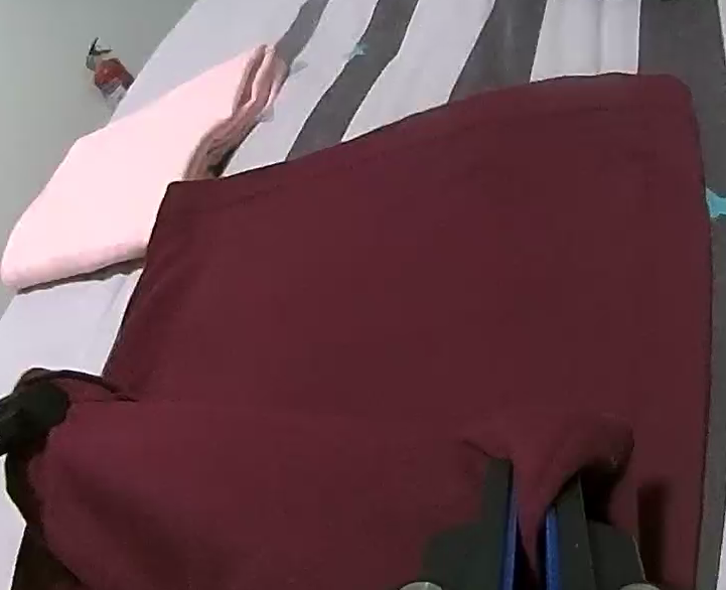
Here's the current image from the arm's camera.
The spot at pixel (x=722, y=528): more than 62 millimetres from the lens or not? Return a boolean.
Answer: True
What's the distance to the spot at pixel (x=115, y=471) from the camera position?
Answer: Roughly 200 millimetres.
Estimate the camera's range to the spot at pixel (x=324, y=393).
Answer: Roughly 221 millimetres.
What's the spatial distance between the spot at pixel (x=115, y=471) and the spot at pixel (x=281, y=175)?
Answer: Roughly 172 millimetres.
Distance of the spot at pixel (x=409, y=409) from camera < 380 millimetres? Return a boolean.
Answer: True
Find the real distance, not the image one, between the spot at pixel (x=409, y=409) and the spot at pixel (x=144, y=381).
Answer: Roughly 154 millimetres.
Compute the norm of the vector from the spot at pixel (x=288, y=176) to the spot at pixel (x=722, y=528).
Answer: Roughly 251 millimetres.
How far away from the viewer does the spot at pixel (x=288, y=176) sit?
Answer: Roughly 311 millimetres.
